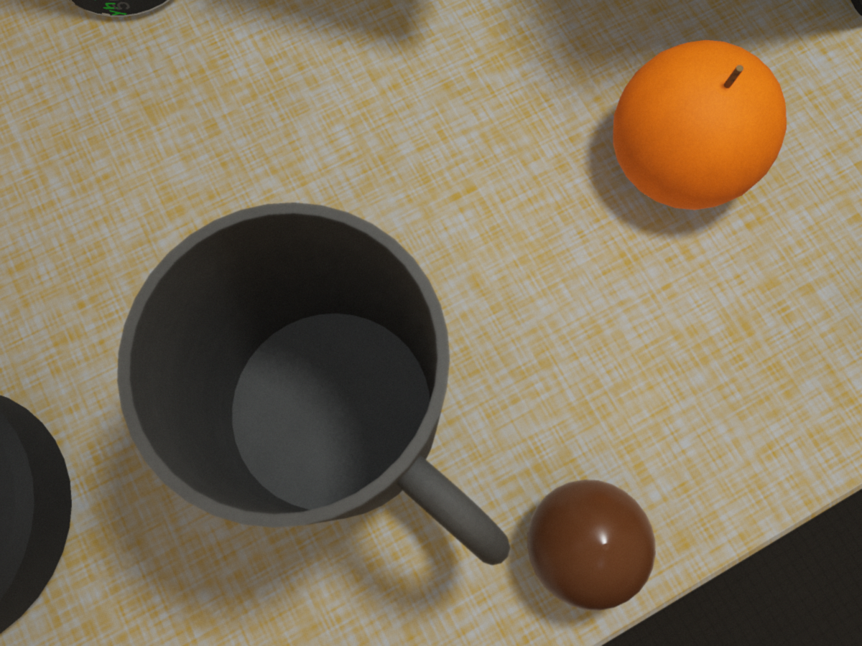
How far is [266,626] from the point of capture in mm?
261

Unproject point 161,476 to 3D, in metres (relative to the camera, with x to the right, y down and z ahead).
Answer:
(-0.063, 0.036, 0.171)

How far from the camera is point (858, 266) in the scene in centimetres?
29.8

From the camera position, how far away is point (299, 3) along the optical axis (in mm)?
324

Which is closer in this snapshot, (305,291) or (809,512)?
(305,291)

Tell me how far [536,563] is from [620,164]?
0.154 metres

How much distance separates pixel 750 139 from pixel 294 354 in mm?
183

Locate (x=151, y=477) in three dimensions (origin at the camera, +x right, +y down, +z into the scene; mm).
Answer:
(-105, 58, 273)

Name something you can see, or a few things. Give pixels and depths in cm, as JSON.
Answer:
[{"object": "mug", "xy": [294, 374], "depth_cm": 27.9}]

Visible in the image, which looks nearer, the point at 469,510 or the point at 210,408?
the point at 469,510

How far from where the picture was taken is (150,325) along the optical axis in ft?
0.616

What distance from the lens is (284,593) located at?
264 mm

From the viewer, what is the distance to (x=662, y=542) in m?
0.270

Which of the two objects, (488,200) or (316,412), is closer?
(316,412)

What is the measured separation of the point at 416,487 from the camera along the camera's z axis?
185mm

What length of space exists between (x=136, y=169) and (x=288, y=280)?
0.366 feet

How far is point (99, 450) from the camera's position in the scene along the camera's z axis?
275mm

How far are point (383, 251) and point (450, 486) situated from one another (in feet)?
0.208
